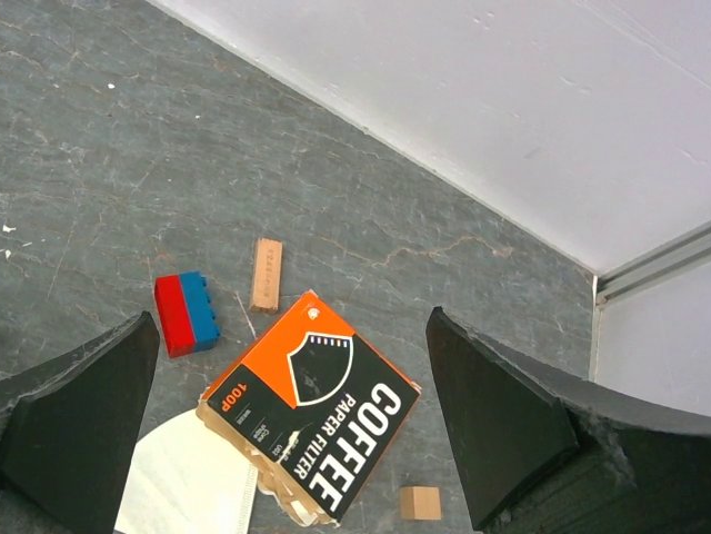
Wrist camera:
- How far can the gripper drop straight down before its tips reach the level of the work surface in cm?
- 28.3 centimeters
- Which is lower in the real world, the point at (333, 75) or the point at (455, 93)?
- the point at (333, 75)
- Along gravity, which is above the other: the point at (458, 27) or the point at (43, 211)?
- the point at (458, 27)
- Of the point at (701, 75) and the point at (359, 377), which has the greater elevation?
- the point at (701, 75)
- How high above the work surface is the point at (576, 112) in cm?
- 14.8 centimeters
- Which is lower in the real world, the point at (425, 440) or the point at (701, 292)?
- the point at (425, 440)
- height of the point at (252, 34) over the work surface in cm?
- 1.8 centimeters
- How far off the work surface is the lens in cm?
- 41.7 centimeters
